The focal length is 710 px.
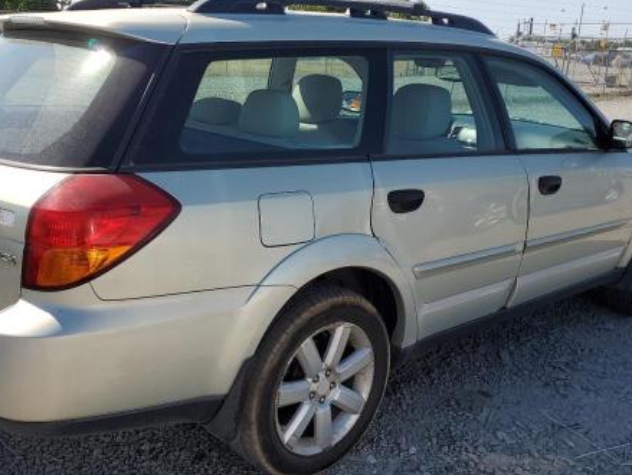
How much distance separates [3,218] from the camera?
2.08 metres

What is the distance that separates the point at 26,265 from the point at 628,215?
11.3 ft

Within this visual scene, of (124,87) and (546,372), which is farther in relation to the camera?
(546,372)

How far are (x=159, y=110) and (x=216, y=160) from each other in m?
0.25

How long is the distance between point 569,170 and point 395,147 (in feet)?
4.11

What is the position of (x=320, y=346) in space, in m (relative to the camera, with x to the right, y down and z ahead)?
(0.02, 0.42, 2.74)

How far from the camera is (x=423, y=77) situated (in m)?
3.21

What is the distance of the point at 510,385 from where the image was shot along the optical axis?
3.65 m

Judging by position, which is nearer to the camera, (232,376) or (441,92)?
(232,376)

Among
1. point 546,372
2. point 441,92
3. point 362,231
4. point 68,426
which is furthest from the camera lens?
point 546,372

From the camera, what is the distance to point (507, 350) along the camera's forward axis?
4035mm

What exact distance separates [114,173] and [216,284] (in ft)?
1.54

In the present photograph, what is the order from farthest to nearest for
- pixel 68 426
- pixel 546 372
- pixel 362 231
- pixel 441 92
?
pixel 546 372
pixel 441 92
pixel 362 231
pixel 68 426

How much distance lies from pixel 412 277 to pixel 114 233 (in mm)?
1331

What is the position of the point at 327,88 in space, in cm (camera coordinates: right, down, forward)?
(5, -67, 323)

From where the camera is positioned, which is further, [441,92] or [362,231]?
[441,92]

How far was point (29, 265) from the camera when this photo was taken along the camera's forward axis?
203cm

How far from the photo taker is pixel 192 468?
2765mm

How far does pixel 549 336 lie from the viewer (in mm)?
4277

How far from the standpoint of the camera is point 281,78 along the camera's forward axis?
292 cm

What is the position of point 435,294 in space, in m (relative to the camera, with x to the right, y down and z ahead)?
(0.51, 0.25, 3.11)

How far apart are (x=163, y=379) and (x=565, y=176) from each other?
93.0 inches

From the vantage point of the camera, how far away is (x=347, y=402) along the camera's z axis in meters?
2.80
